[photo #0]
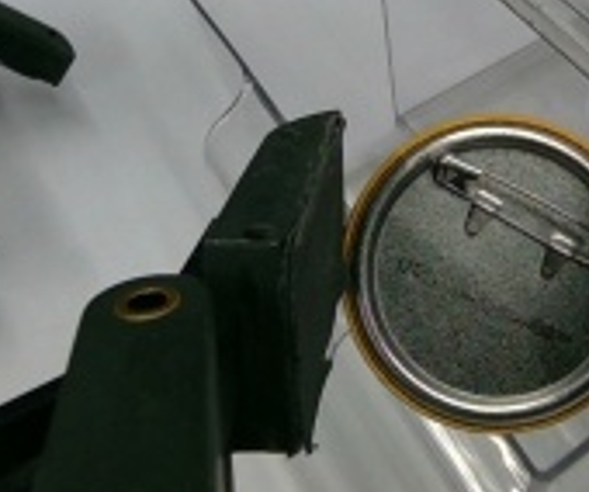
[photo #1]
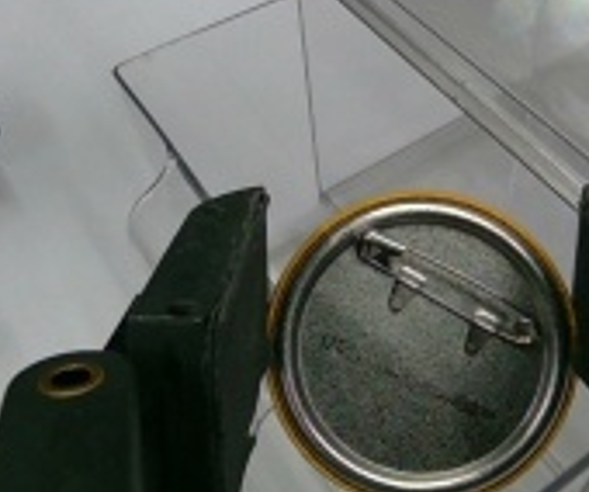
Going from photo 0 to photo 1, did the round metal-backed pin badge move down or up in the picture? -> Down
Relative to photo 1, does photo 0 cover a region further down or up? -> Down
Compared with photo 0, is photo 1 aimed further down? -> No
